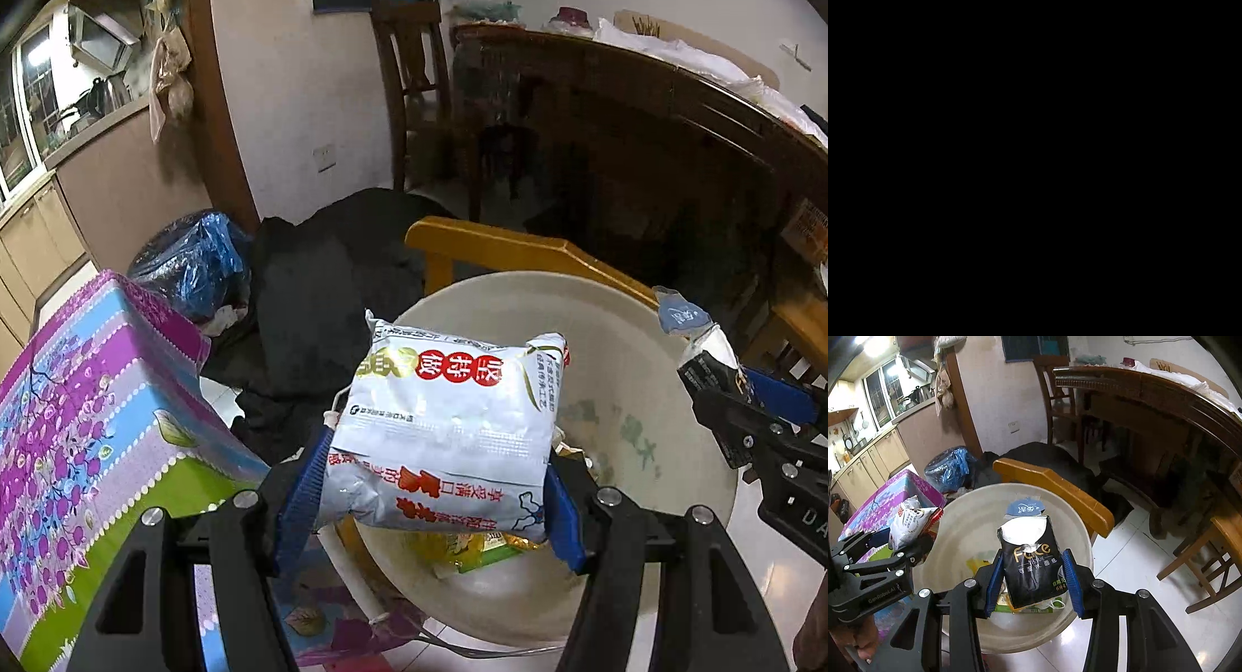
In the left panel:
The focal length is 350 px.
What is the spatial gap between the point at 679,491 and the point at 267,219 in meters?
1.25

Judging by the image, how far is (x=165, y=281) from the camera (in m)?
0.75

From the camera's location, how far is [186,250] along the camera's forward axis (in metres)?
0.77

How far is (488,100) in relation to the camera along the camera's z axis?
1.21 metres

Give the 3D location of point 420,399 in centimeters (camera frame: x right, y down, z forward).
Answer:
(0.2, 1.7, 9.0)

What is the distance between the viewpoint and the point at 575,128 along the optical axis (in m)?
0.51

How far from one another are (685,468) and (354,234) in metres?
1.02

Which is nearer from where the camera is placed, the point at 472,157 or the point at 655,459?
the point at 655,459

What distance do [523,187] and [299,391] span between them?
50.14 inches

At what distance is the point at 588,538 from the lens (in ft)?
0.19

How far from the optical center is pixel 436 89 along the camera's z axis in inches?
48.66

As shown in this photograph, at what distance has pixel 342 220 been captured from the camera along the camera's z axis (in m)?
1.10

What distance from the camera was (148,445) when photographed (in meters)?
0.19

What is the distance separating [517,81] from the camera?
0.52 m

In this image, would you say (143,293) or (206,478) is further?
(143,293)

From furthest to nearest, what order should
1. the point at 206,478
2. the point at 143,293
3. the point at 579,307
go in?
the point at 143,293
the point at 579,307
the point at 206,478

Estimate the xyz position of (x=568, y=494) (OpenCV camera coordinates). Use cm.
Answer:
(3.8, 3.9, 7.2)

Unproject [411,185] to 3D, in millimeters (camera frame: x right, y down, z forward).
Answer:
(-17, -711, 1507)

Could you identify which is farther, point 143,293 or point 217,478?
point 143,293

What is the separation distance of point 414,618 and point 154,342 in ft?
1.60

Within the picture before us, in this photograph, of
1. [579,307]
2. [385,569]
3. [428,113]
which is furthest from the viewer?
[428,113]

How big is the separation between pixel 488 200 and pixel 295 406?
1.18 m

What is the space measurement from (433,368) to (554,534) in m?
0.06
